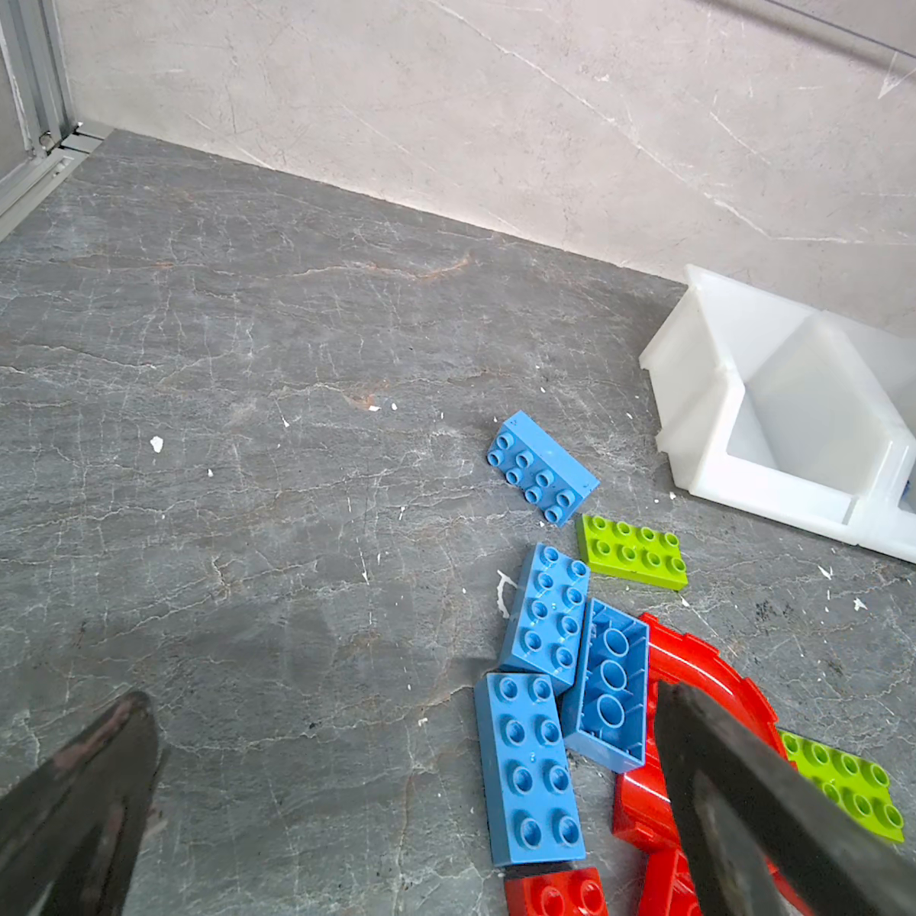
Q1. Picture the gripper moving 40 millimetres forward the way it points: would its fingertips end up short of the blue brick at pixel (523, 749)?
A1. Yep

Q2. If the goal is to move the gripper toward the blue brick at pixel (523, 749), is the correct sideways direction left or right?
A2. right

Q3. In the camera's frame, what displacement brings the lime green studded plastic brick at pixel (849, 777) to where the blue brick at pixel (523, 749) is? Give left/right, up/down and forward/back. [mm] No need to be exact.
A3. left 168, up 34, back 36

